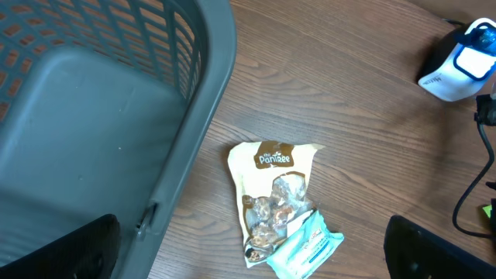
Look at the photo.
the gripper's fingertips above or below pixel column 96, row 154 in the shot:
Below.
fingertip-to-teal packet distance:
36.1 cm.
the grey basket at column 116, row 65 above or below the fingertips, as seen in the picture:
Above.
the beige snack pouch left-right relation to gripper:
Right.
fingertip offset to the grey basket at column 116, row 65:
Left: 20.6 cm / up: 0.6 cm / forward: 32.8 cm.
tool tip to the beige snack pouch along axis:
27.4 cm.
